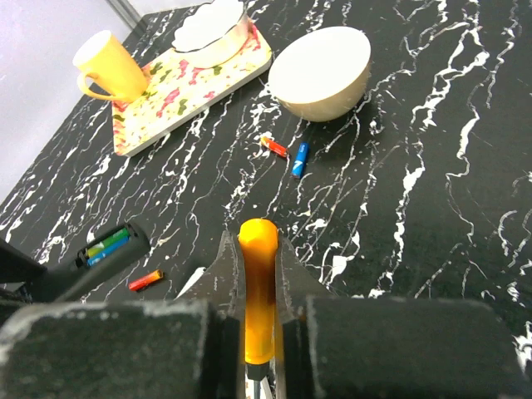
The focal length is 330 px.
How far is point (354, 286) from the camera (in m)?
0.290
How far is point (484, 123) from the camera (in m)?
0.312
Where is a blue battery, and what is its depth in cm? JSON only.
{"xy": [300, 161], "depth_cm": 37.1}
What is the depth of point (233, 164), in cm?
42.4
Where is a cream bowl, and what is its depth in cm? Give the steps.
Pixel: (318, 76)
Opposite edges: (269, 73), (368, 73)
Size in pixels = 368 - 269 = 99 px
Actual size ≈ 11.4 cm
Distance = focal length · actual size / size in pixels = 330 · 11.4 / 99 = 38.0 cm
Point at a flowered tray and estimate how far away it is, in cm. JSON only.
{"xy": [179, 91], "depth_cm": 55.3}
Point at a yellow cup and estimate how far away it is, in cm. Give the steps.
Pixel: (102, 60)
Opposite edges: (82, 92), (130, 55)
Size in pixels = √((130 - 82)² + (92 - 55)²) = 61 px
Actual size ≈ 10.5 cm
Distance = focal length · actual size / size in pixels = 330 · 10.5 / 61 = 56.8 cm
